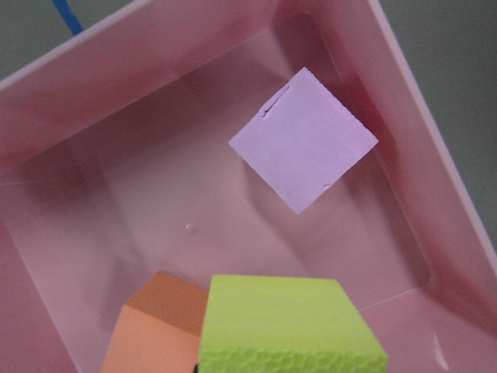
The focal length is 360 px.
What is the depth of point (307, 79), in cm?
20.4
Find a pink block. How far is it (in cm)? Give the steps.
Pixel: (303, 140)
Edges: (264, 178), (341, 103)
Size in pixels = √((341 - 264)² + (178 - 103)²) = 107 px
Real size ≈ 6.1 cm
Distance = focal length × real size / size in pixels = 360 × 6.1 / 107 = 20.5 cm
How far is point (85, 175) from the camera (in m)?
0.29
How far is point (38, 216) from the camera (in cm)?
30.3
